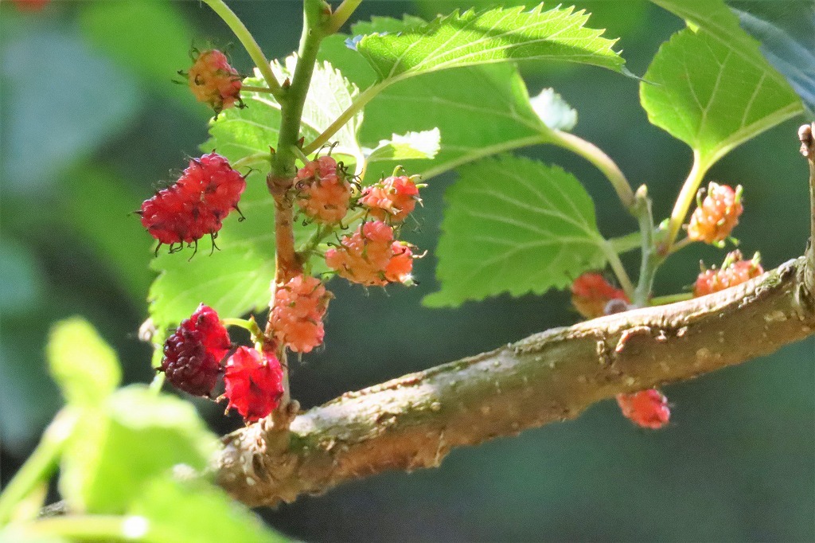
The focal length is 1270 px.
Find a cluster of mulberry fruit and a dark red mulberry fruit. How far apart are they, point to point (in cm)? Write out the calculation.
Cluster of mulberry fruit: pixel (207, 367), depth ≈ 23.6 cm
Dark red mulberry fruit: pixel (196, 352), depth ≈ 23.7 cm
Offset in the image plane ≈ 0.3 cm
Depth offset = 23.7 - 23.6 = 0.1 cm
Distance = √(offset in the image plane² + depth offset²) = √(0.3² + 0.1²) = 0.3 cm
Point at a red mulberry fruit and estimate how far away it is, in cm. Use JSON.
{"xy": [194, 201], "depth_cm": 23.3}
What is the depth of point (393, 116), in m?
0.329
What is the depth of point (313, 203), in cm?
23.0
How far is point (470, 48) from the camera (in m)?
0.249
